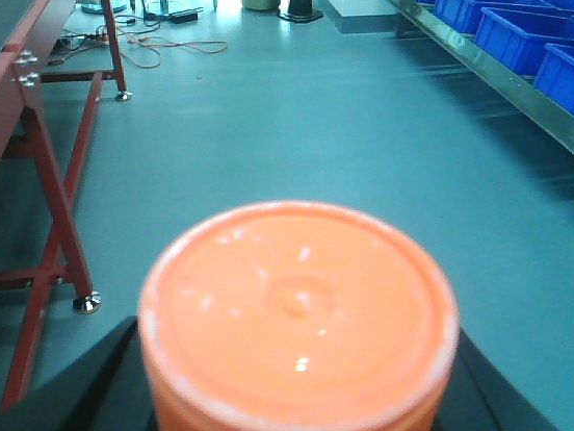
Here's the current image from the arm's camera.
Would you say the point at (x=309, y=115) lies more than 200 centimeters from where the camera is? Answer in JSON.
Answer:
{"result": true}
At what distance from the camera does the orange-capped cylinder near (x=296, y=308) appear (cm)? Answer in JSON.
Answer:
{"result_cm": 8.2}
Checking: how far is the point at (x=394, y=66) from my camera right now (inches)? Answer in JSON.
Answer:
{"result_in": 109.7}
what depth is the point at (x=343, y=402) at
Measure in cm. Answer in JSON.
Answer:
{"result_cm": 7.0}
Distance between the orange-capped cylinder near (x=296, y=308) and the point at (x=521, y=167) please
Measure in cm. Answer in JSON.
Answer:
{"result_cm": 222.0}
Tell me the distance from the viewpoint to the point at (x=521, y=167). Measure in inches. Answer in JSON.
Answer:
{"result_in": 82.0}
